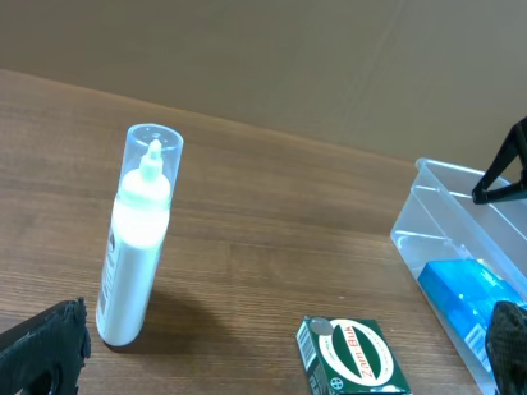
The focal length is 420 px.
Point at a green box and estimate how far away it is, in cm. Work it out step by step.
Position in the image: (347, 358)
Edges: (302, 359), (395, 359)
Apparent size = 395 − 302 = 93 px
True size ≈ 6.6 cm
Depth = focal length × true size / apparent size = 420 × 6.6 / 93 = 29.8 cm
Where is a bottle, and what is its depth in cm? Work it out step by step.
Position in the image: (140, 220)
Edges: (110, 230), (163, 240)
Apparent size = √((163 − 110)² + (240 − 230)²) = 54 px
True size ≈ 2.8 cm
Depth = focal length × true size / apparent size = 420 × 2.8 / 54 = 21.8 cm
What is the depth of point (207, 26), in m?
0.542
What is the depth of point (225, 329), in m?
0.302
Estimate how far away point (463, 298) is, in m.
0.366
